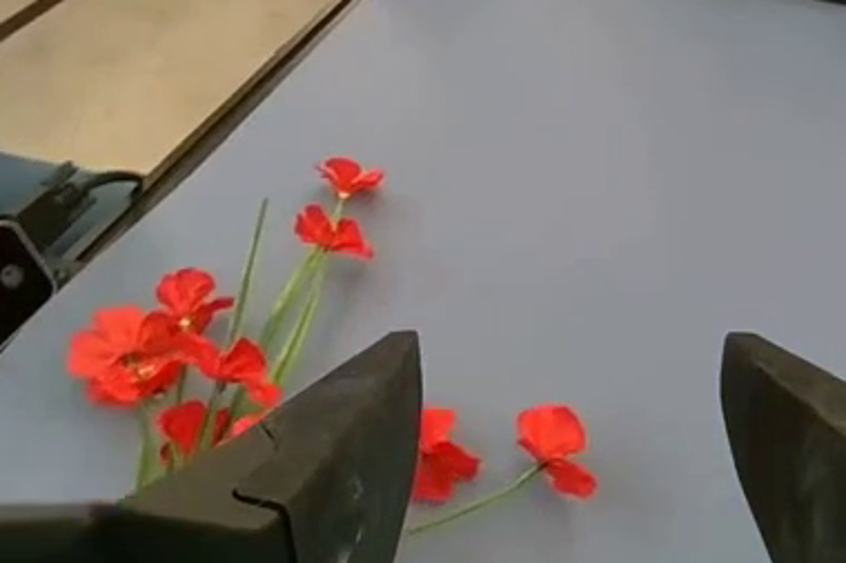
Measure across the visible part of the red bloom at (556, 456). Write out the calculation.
Physical span ~ 3.1 cm
Edge pixels: (544, 405), (565, 493)
Apparent span = sqrt((565 - 544)**2 + (493 - 405)**2) = 90 px
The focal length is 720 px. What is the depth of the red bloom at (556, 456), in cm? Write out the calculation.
Distance from the camera = focal length * physical span / apparent span = 720 * 3.1 / 90 = 24.8 cm
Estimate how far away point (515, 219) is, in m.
0.343
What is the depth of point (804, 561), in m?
0.081
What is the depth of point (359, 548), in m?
0.076
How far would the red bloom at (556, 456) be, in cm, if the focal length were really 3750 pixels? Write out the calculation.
Distance from the camera = focal length * physical span / apparent span = 3750 * 3.1 / 90 = 129.2 cm
